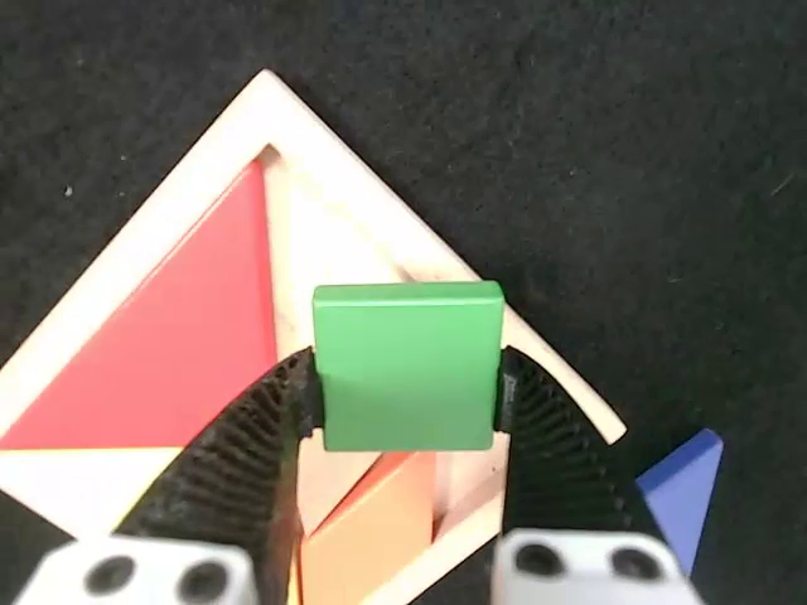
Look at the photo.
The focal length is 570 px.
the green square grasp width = 1.5 inches.
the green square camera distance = 4.6 inches.
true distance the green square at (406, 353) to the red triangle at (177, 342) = 2.2 inches.
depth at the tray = 4.9 inches.
